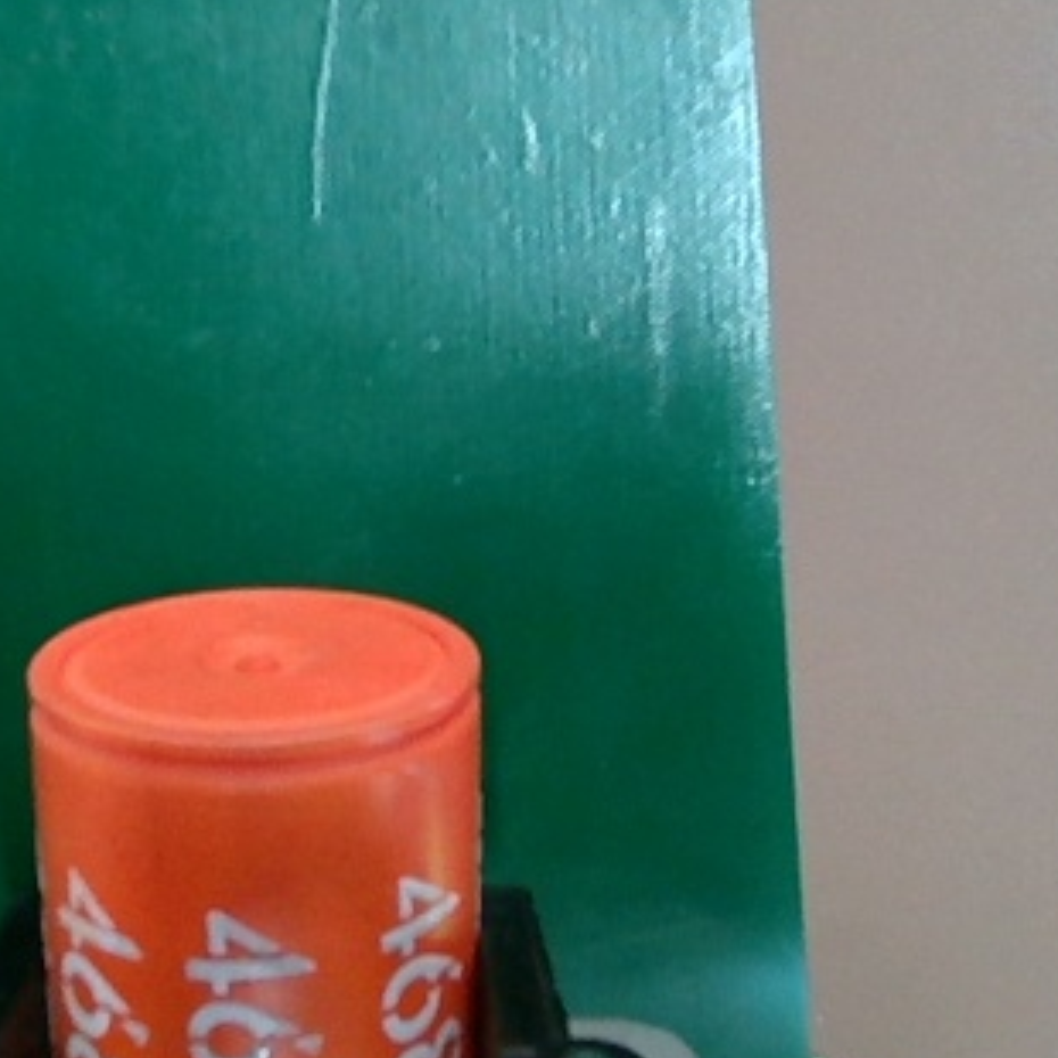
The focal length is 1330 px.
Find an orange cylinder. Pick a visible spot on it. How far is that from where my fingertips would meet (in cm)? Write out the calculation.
Where the fingertips would meet: at (272, 962), depth ~ 16.4 cm
Orange cylinder: at (257, 755), depth ~ 11.8 cm
Forward = object depth - fingertip depth = 11.8 - 16.4 = -4.6 cm
Right of the fingertips ~ 0.2 cm
Down from the fingertips ~ -3.6 cm
Straight-line distance = sqrt(forward**2 + right**2 + down**2) = sqrt((-4.6)**2 + 0.2**2 + (-3.6)**2) = 5.8 cm
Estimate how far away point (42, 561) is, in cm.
15.1
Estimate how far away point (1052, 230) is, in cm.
27.2
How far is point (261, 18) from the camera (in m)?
0.151
